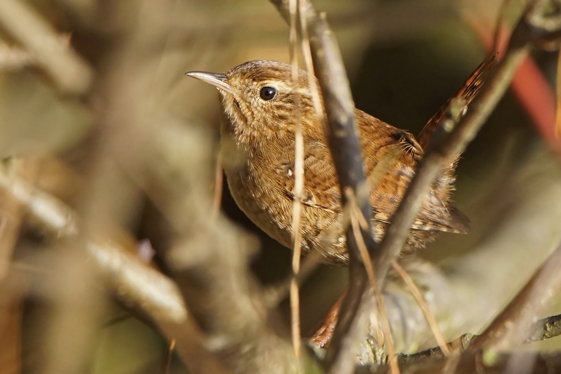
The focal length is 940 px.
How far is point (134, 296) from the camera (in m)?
0.195
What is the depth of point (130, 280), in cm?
19.4
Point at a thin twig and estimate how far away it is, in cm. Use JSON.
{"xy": [423, 307], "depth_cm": 22.7}
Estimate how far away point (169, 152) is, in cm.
17.1
